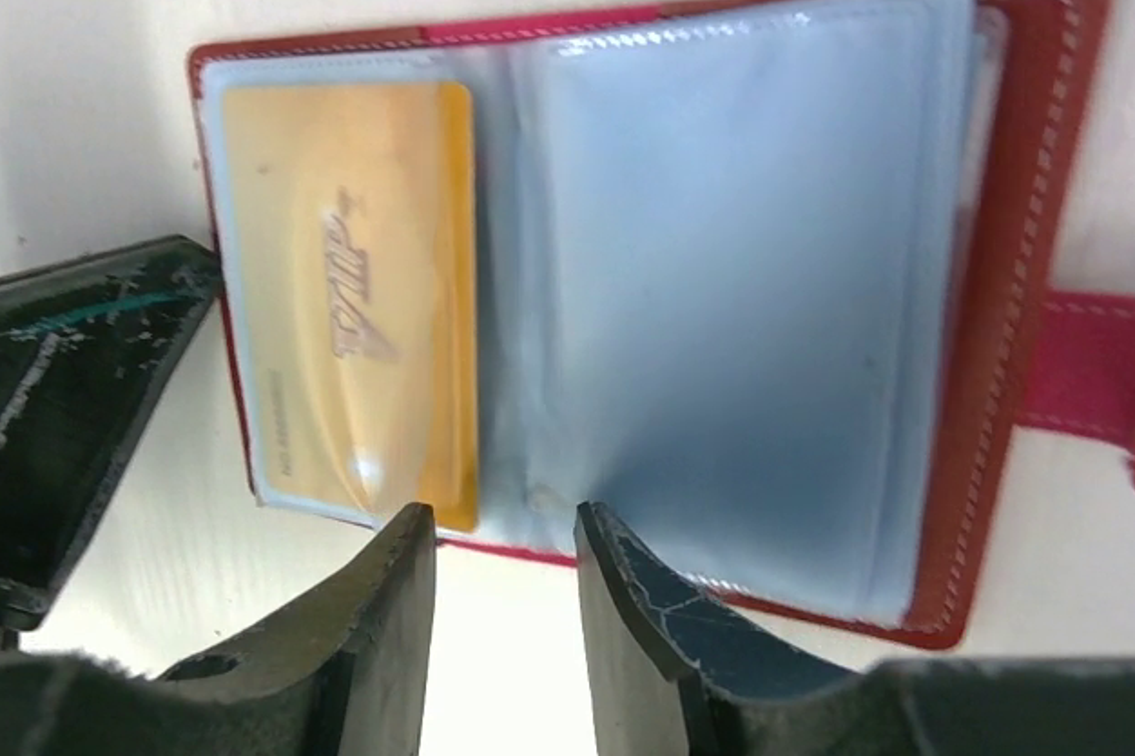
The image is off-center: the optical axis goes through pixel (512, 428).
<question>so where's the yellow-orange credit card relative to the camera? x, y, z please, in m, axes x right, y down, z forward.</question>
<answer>[-0.031, -0.051, 0.146]</answer>
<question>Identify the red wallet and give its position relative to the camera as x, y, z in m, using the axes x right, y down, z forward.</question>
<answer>[0.085, -0.009, 0.113]</answer>
